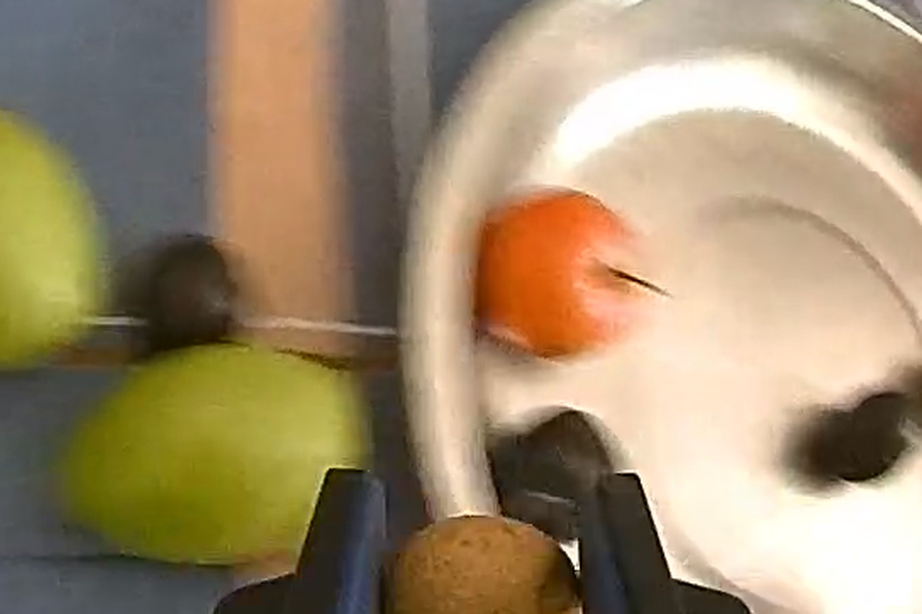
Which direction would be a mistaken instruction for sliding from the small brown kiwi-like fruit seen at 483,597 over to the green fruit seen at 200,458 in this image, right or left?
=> right
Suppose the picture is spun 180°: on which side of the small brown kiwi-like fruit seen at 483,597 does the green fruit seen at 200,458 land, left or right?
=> right
